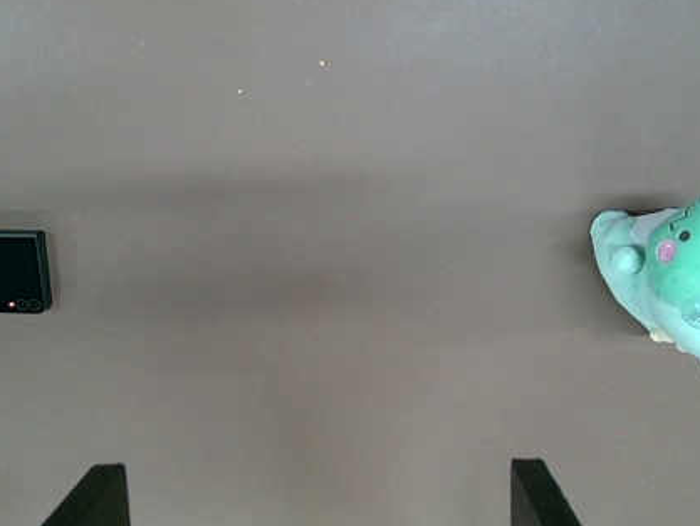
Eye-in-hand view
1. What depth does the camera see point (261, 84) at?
Approx. 23.4 inches.
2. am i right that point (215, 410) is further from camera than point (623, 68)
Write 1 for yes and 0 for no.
1
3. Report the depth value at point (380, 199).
Approx. 24.2 inches.
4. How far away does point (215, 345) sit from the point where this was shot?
Approx. 26.3 inches.
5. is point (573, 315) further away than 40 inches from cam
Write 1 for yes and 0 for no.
0
